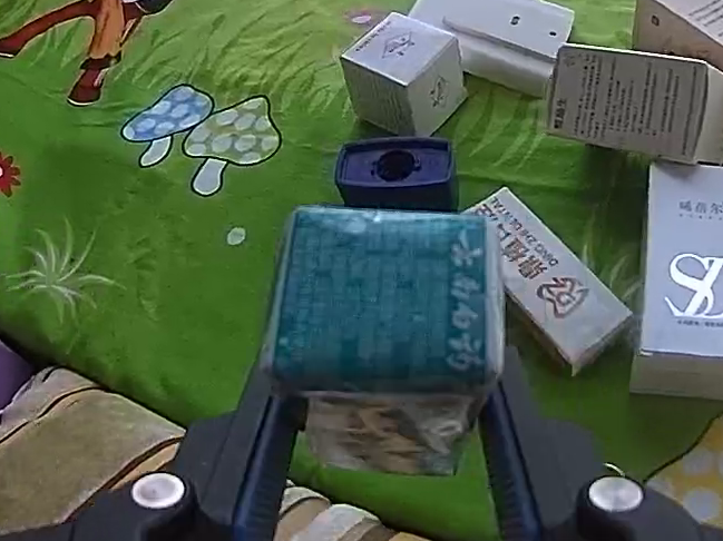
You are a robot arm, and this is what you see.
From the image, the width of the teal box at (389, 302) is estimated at 1.2 in.
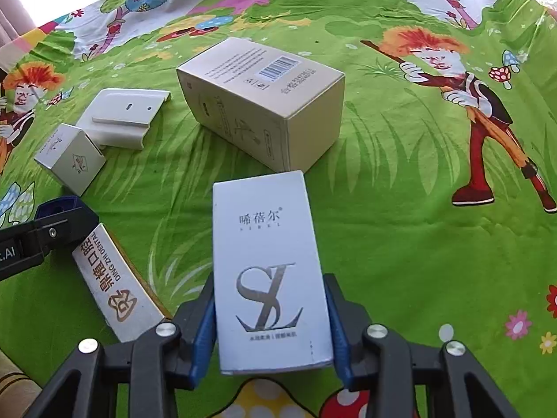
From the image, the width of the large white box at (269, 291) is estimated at 1.6 in.
